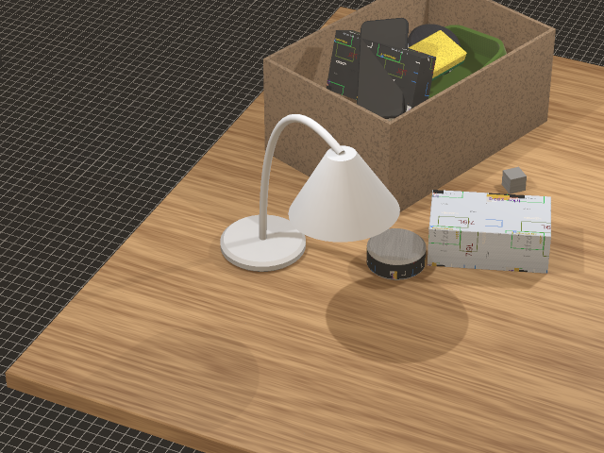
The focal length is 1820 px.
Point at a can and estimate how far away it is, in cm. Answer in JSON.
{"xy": [396, 254], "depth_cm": 257.5}
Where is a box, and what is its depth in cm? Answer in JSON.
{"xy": [490, 231], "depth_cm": 256.4}
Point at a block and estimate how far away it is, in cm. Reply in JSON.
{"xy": [513, 180], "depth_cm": 274.0}
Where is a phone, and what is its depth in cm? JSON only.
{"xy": [374, 75], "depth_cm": 272.0}
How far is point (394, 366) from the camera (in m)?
2.432
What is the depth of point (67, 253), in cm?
385.0
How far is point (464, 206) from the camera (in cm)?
261.4
